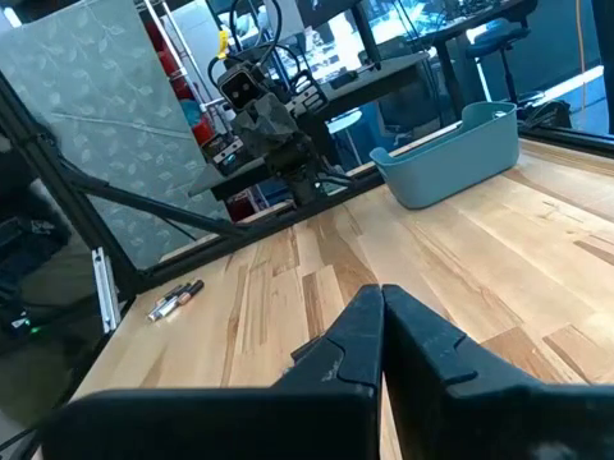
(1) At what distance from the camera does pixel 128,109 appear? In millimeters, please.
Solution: 2222
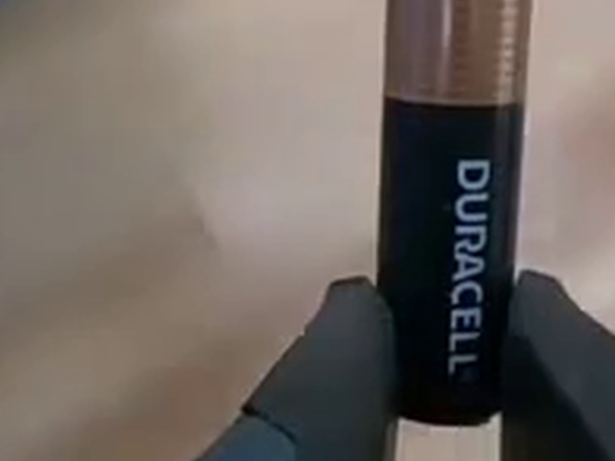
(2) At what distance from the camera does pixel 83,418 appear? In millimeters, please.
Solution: 240
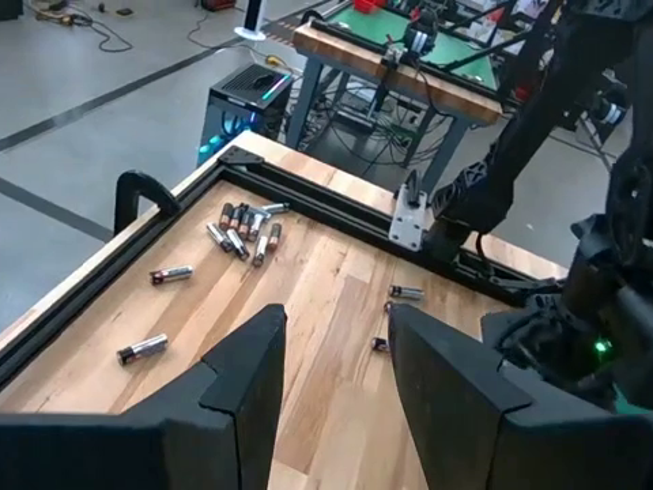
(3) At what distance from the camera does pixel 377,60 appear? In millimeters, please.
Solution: 1555
